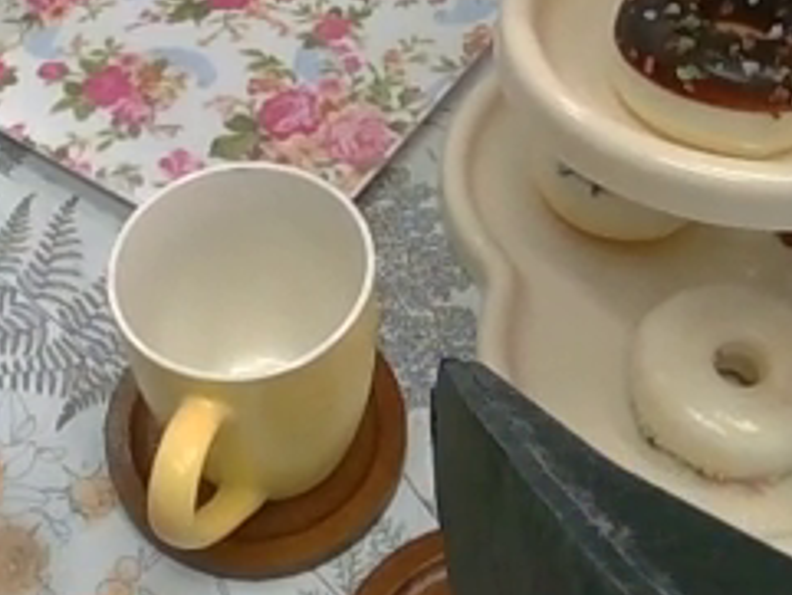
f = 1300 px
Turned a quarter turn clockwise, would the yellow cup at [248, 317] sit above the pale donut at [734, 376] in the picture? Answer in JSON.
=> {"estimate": "yes"}
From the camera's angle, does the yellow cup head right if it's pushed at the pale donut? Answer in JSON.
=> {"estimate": "yes"}
